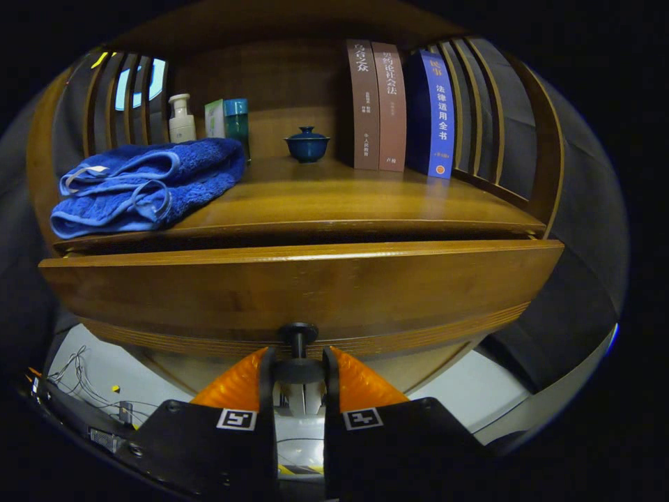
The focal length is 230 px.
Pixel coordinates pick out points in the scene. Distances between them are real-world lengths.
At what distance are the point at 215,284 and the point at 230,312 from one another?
0.023 meters

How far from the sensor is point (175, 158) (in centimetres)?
11.8

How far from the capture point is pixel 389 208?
0.156 meters

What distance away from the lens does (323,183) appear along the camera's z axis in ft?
0.703

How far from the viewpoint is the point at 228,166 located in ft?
0.691

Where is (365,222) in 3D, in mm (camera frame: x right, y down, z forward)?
(19, -19, 135)

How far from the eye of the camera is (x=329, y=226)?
0.132 meters

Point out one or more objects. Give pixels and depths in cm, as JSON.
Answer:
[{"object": "countertop", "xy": [339, 199], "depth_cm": 17.2}, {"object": "blue towel", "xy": [147, 185], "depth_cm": 10.2}, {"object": "drawer knob", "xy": [298, 335], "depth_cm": 11.8}]

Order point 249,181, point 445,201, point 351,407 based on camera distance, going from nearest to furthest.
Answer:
1. point 351,407
2. point 445,201
3. point 249,181

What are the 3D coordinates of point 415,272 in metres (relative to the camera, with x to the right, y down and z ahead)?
(0.043, 0.012, 0.114)

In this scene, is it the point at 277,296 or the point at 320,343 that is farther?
the point at 320,343

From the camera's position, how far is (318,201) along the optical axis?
0.540 ft

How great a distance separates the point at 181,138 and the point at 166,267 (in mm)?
310

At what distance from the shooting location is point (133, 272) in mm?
89

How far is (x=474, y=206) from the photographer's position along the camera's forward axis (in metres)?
0.185

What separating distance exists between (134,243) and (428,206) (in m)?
0.225

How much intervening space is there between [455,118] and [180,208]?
15.68 inches

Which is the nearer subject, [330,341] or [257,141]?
[330,341]
